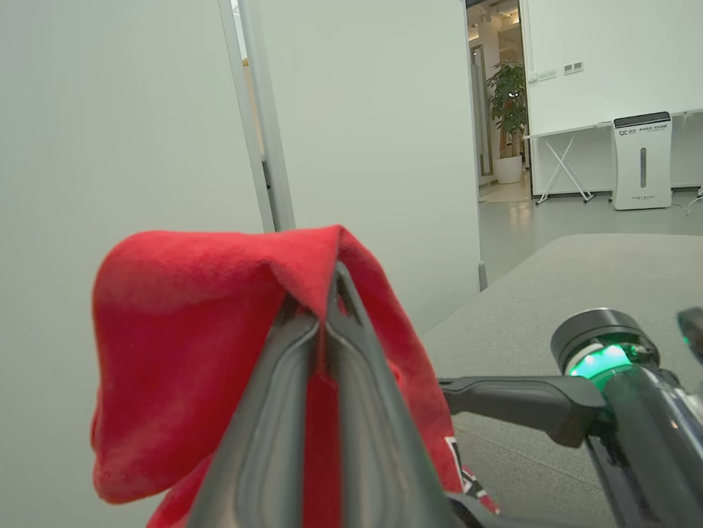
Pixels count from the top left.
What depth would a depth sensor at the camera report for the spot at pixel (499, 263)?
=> approximately 2.15m
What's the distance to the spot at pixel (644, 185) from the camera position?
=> approximately 2.45m
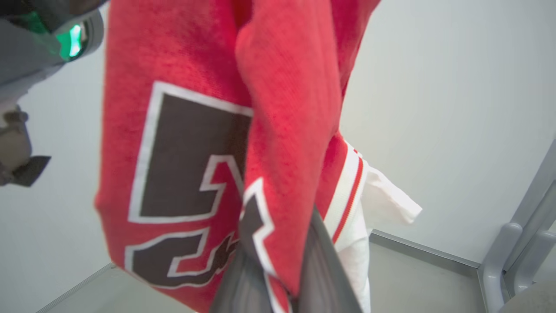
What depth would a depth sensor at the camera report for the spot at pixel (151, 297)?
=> approximately 0.59m
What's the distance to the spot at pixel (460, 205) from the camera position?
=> approximately 0.50m
